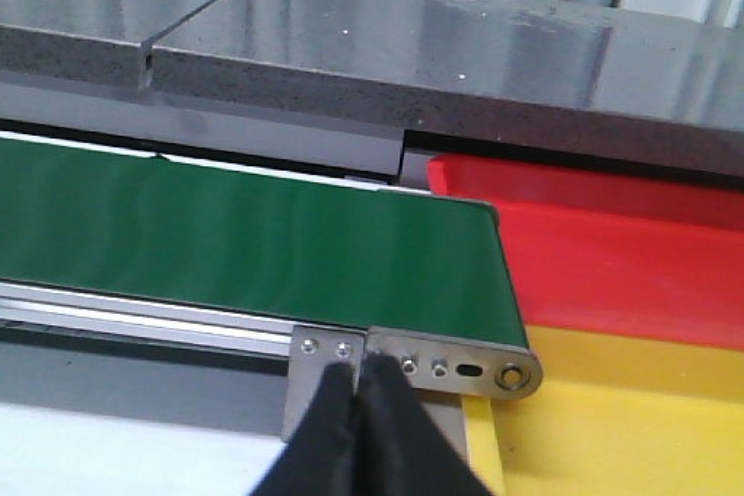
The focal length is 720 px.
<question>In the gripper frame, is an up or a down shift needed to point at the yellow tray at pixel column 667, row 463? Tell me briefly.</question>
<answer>The gripper should go down.</answer>
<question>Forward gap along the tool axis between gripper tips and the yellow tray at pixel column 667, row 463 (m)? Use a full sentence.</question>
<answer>For the fingertips to be even with the yellow tray at pixel column 667, row 463, the arm must advance 0.202 m.</answer>
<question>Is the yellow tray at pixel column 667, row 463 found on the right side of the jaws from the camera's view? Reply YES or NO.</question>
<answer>YES</answer>
